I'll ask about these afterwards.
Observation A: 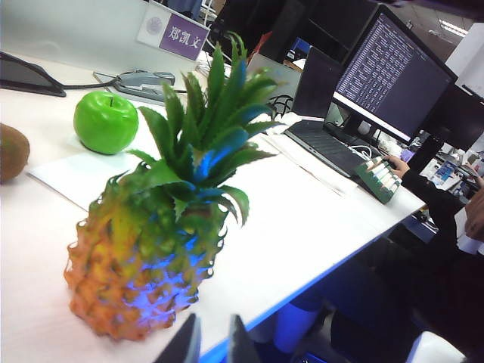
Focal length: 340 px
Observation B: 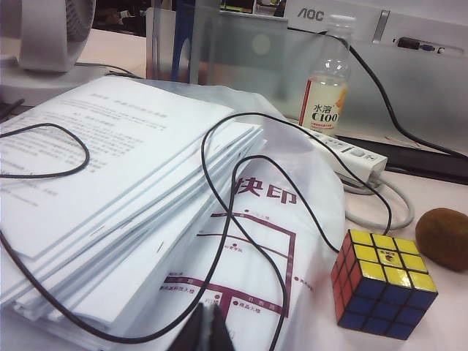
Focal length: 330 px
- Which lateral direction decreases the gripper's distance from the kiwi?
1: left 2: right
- 2
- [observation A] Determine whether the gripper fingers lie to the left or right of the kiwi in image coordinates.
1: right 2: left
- 1
